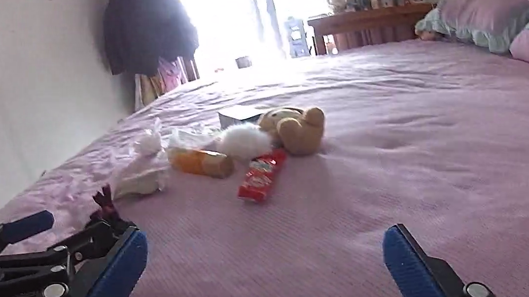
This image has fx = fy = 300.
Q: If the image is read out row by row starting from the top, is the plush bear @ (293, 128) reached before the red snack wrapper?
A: yes
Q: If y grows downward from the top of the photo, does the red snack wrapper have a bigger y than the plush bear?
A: yes
